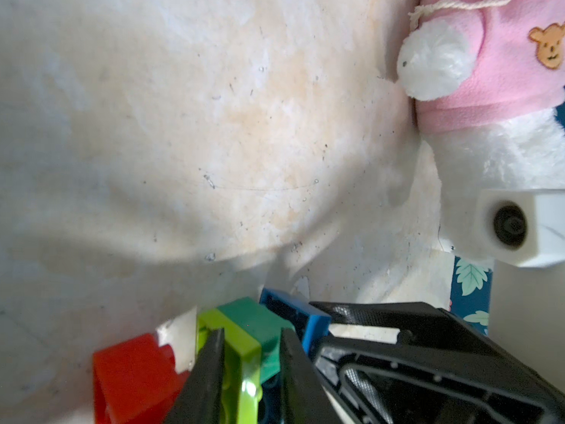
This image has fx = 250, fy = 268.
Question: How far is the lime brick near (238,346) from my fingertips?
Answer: 7 millimeters.

